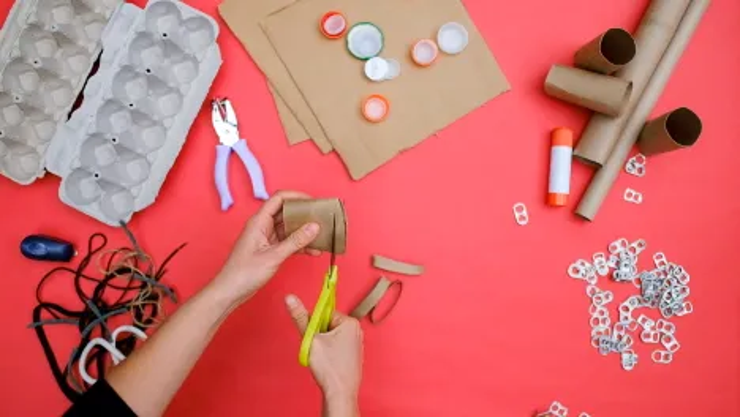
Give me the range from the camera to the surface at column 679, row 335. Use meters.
It's about 1.25 metres away.

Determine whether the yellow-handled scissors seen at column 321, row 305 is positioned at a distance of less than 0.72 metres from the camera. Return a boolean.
false

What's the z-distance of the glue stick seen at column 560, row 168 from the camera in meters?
The camera is 1.23 metres from the glue stick seen at column 560, row 168.

